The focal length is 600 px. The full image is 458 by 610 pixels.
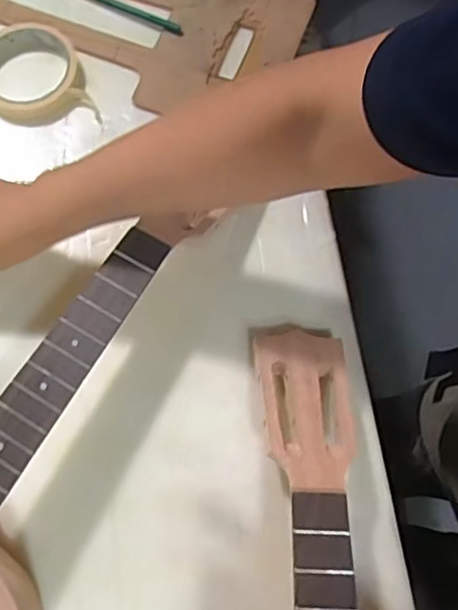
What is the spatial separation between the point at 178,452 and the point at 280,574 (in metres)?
0.109

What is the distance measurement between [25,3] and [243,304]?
37.2cm

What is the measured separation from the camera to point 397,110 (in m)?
0.284

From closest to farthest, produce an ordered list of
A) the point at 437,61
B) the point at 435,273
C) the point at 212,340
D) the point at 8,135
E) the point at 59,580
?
the point at 437,61 → the point at 59,580 → the point at 212,340 → the point at 8,135 → the point at 435,273

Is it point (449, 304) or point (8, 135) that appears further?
point (449, 304)

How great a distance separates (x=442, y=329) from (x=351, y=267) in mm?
197

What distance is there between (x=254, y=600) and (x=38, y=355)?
22.7 centimetres

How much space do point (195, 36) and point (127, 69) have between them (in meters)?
0.072

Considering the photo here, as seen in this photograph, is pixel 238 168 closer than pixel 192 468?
Yes

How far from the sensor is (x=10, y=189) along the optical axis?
1.419 ft

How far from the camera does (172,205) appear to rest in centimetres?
39.5

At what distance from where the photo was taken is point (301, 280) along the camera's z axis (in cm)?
50.6

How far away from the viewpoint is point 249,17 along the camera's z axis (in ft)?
1.920

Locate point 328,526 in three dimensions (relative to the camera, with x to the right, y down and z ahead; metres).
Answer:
(0.061, 0.139, 0.381)

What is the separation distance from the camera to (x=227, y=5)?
23.10 inches

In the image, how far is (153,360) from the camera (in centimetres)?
46.2

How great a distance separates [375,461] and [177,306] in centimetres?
18.9

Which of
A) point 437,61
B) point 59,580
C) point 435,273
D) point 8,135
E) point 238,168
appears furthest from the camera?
point 435,273

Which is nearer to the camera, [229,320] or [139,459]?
[139,459]

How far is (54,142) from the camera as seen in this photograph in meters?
0.537

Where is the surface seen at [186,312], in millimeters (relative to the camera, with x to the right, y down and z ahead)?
(-35, 7, 477)

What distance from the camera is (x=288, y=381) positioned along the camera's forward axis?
44.6 cm

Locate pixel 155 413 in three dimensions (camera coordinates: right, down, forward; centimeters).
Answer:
(-5.7, 8.3, 45.1)
